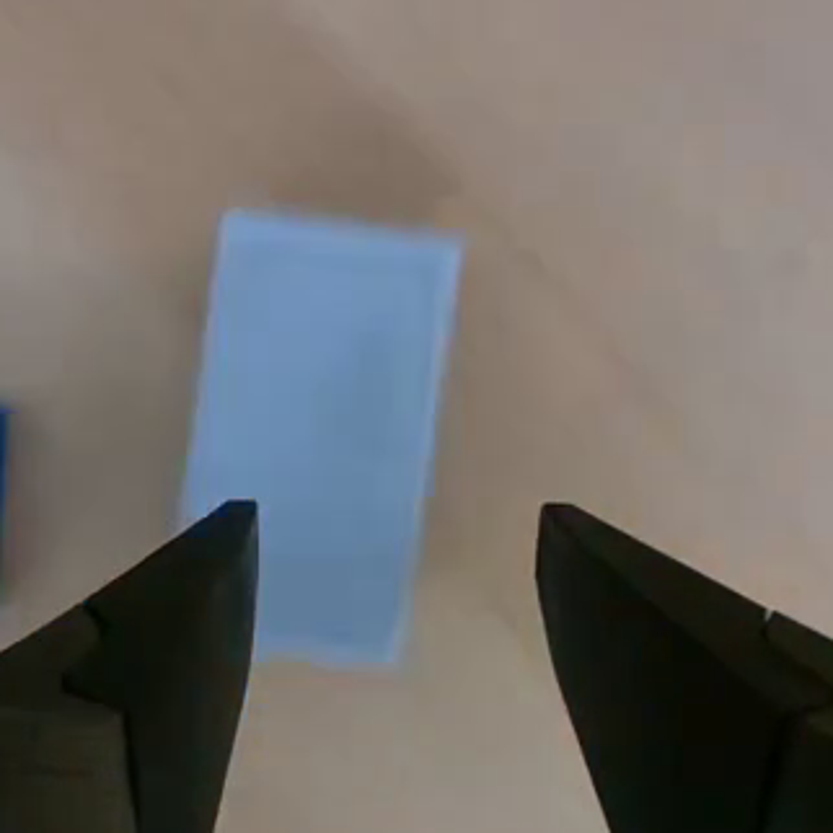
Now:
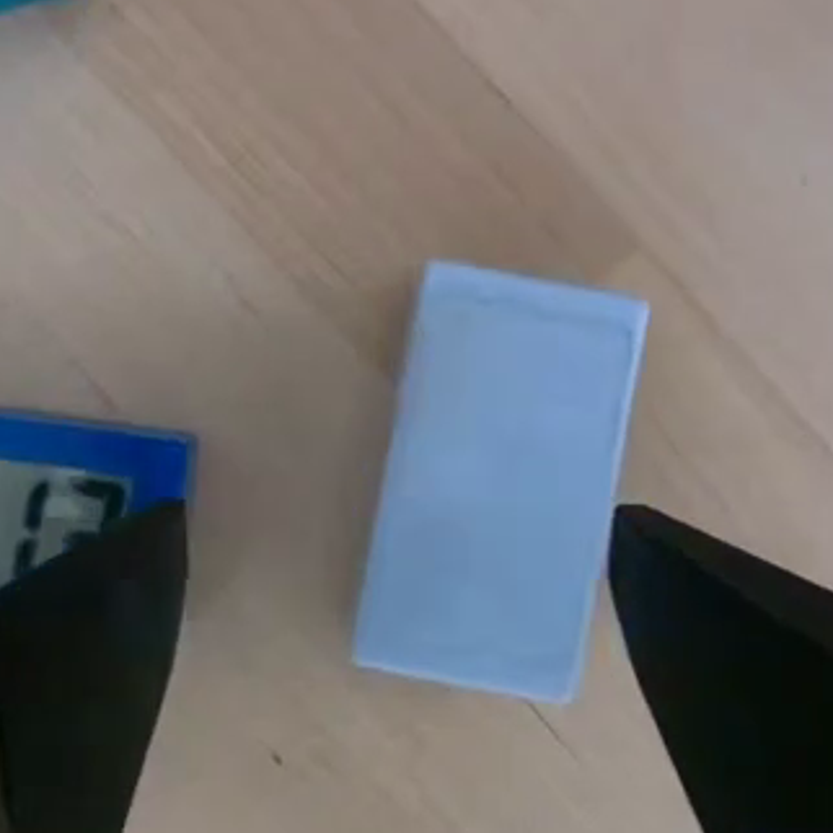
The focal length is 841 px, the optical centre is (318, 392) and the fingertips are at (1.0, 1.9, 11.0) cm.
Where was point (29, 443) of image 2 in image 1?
out of view
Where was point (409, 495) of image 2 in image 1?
[216, 456]
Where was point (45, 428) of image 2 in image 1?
out of view
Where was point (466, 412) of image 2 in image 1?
[271, 366]
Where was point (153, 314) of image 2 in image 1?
out of view
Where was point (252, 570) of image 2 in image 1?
[68, 545]
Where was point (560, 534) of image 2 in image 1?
[375, 491]
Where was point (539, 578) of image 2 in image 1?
[356, 538]
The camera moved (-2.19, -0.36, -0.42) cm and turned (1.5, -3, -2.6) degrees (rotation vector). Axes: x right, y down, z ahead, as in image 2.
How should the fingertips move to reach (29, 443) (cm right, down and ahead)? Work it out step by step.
Same point in image 1: out of view, so can't triangulate
Estimated depth ~ 12.6 cm
Right of the camera = (x - centre x) * depth / focal length = (29 - 318) * 12.6 / 841 = -4.3 cm
Down from the camera = (y - centre y) * depth / focal length = (443 - 392) * 12.6 / 841 = 0.8 cm
From the fingertips = (right, down, depth) - fingertips = (-4.3, 0.8, 12.6) - (1.0, 1.9, 11.0) = (-5.3, -1.1, 1.6) cm
Between the fingers? no
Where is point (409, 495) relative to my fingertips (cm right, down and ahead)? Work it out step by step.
Same point in image 1: (216, 456)
Lens distortion: small
Without the rotation = (216, 456) rotated by (-1.5, 3, 2.6) degrees = (257, 474)
Parallax in x = 257 - 409 = -152 px
Pixels from centre = 257 - 318 = -61 px
Depth = (focal length * move right - pixels from centre * move ahead) / parallax = (841 * (-2.19) - (-61) * (-0.42)) / (-152) = (-1841.79 - 25.62) / (-152) = -1867.41 / (-152) = 12.3 cm
Right of the camera = (x - centre x) * depth / focal length = (409 - 318) * 12.3 / 841 = 1.3 cm
Down from the camera = (y - centre y) * depth / focal length = (495 - 392) * 12.3 / 841 = 1.5 cm
From the fingertips = (right, down, depth) - fingertips = (1.3, 1.5, 12.3) - (1.0, 1.9, 11.0) = (0.3, -0.4, 1.3) cm
Between the fingers? maybe
